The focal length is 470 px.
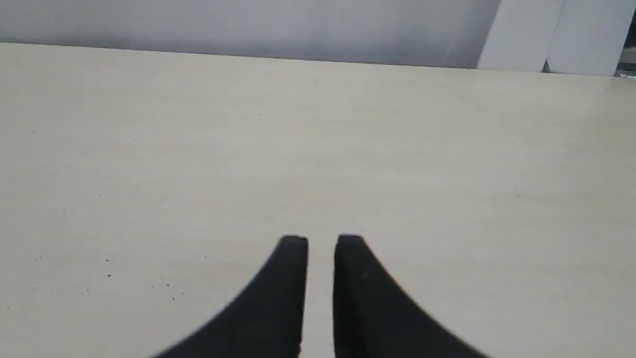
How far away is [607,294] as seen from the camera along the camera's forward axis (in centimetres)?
35.6

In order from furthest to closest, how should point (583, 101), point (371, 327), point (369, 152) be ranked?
point (583, 101)
point (369, 152)
point (371, 327)

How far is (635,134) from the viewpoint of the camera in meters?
0.57

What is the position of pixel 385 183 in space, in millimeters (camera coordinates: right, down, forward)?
(64, 4, 447)

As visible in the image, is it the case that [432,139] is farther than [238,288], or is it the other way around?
[432,139]

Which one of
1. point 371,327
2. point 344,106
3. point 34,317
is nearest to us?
point 371,327

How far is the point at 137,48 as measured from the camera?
0.67 metres

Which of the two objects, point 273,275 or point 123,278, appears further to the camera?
point 123,278

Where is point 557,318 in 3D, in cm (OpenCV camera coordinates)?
(16.5, 9.6, 33.4)

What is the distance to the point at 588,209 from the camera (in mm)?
443

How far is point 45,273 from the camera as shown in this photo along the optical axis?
0.33m

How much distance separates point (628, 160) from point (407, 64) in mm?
312

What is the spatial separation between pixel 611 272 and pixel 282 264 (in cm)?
37.0

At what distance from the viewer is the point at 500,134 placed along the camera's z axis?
0.55m

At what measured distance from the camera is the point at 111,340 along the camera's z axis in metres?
0.29

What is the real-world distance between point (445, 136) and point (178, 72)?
345 mm

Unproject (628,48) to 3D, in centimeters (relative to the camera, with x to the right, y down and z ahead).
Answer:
(52.8, -22.3, 81.1)

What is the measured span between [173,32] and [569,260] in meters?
0.55

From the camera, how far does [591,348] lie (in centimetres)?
31.6

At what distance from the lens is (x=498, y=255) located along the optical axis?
380 millimetres

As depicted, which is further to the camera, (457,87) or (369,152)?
(457,87)

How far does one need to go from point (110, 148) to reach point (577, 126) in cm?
52.9

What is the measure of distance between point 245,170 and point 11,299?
20.8 centimetres
